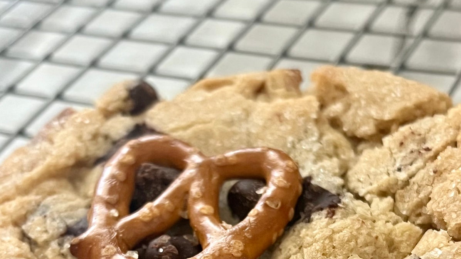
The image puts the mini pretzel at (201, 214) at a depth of 19 cm.
